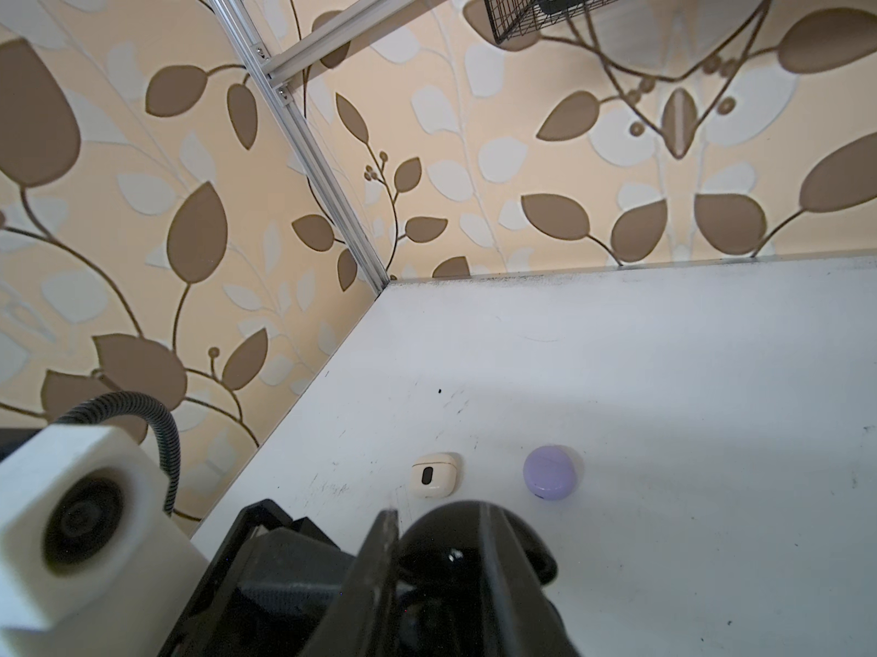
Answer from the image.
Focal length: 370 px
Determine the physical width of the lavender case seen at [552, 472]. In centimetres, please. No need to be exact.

Approximately 5 centimetres

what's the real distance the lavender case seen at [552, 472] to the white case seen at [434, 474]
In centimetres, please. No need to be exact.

Approximately 12 centimetres

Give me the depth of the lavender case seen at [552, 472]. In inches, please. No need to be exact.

Approximately 14 inches

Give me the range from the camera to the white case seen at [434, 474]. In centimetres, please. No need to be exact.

Approximately 40 centimetres

